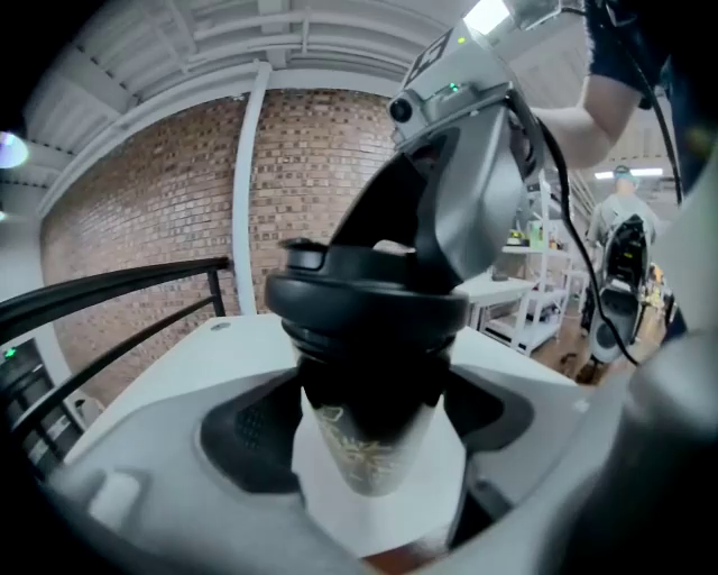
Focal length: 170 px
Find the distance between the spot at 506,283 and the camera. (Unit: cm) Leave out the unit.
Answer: 100.8
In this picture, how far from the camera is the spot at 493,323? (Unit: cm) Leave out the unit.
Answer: 176.8
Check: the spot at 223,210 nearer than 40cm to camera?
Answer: No.
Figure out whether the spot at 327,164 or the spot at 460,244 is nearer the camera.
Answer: spot at 460,244
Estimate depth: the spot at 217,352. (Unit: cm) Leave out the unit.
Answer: 30.2
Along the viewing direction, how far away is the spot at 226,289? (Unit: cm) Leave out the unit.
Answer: 102.2
